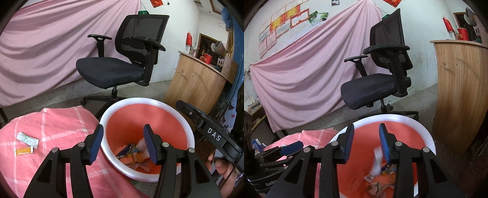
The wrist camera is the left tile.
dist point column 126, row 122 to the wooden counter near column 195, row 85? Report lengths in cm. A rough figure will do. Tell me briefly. Approximately 56 centimetres.
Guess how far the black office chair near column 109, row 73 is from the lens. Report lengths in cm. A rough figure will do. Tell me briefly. Somewhere near 42 centimetres.
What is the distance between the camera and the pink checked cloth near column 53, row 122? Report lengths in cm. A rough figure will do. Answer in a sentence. It's about 18 centimetres away.
